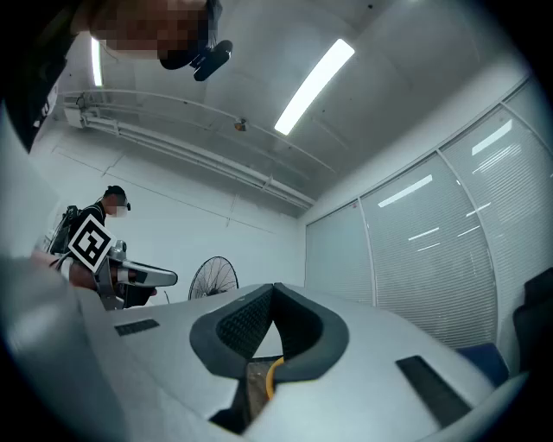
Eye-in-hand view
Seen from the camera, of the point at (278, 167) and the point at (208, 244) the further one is the point at (278, 167).
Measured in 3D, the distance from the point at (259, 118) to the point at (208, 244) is 233 cm.
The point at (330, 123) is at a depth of 192 cm.
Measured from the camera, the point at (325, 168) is 251 cm away.
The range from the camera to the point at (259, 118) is 199 cm.
